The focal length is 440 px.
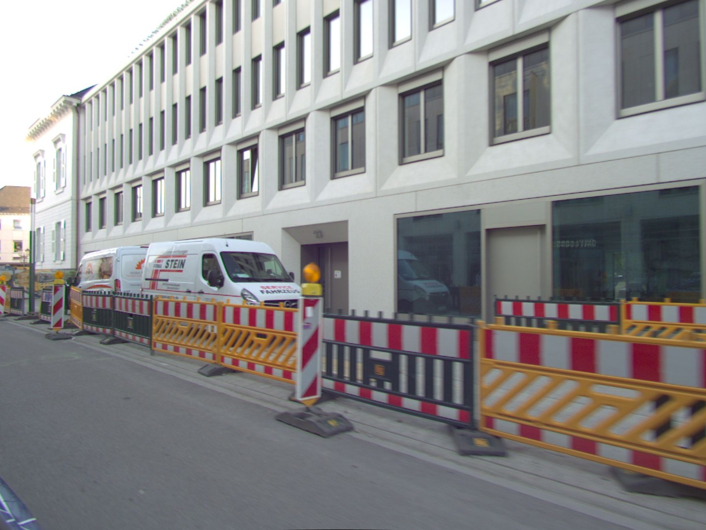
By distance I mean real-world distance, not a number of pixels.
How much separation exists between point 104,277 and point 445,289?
11.4 metres

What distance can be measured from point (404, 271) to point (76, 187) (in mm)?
27563

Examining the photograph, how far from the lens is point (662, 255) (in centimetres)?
785

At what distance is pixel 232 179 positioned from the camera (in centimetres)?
1725

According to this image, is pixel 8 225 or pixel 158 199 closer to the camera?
pixel 158 199

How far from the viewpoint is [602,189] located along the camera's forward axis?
8.46 metres

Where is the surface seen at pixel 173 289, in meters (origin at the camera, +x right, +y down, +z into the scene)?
(-4.59, 0.61, 11.12)

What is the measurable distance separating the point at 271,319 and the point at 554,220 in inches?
243

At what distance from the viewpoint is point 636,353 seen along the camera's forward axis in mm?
7293

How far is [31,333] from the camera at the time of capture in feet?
39.0

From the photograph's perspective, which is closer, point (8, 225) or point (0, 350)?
point (0, 350)

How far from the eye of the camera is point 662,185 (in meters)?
7.86

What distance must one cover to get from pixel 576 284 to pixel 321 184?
26.7 feet

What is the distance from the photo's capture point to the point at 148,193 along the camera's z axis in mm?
22428

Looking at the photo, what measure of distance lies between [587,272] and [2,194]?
96.7m

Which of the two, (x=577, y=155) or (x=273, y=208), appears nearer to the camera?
(x=577, y=155)

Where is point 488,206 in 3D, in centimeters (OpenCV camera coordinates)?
(304, -127, 997)

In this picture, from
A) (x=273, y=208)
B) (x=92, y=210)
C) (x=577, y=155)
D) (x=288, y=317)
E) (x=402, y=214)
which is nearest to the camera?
(x=288, y=317)

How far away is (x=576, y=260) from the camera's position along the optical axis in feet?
28.2

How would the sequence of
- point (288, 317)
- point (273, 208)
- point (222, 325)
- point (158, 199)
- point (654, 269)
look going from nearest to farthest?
point (288, 317)
point (222, 325)
point (654, 269)
point (273, 208)
point (158, 199)

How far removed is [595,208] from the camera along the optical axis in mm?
8491

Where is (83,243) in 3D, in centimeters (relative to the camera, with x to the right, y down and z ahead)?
(-1799, -140, 2882)

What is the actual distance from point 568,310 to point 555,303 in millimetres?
240
